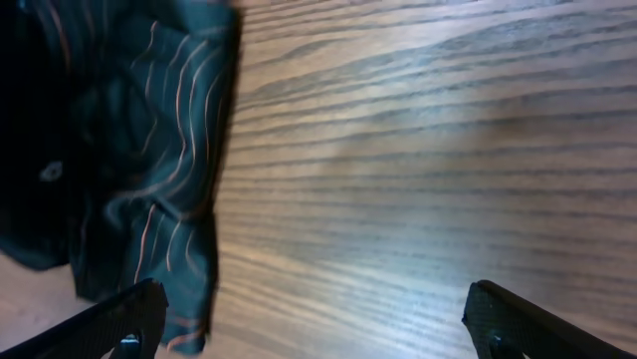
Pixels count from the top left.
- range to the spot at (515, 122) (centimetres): 13
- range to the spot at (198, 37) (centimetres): 17
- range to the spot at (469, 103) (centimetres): 14
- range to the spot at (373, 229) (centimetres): 17
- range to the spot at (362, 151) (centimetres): 16
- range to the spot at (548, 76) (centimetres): 12
